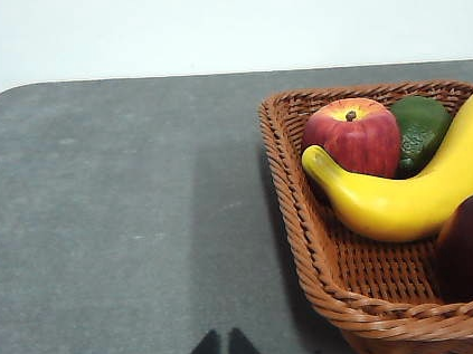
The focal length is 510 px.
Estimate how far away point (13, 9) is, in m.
0.643
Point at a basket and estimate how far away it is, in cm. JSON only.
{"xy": [347, 294], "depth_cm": 21.7}
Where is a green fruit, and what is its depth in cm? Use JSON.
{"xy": [422, 116], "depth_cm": 38.1}
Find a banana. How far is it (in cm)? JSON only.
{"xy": [385, 210], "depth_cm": 30.0}
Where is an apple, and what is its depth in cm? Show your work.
Position in the image: (357, 130)
Opposite edges: (306, 124), (399, 143)
Size in the image = sqrt((399 - 306)^2 + (143 - 124)^2) = 95 px
Real size: about 6.4 cm
Depth = focal length * real size / size in the image = 510 * 6.4 / 95 = 34.4 cm
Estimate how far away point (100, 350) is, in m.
0.278
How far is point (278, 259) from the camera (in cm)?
34.0
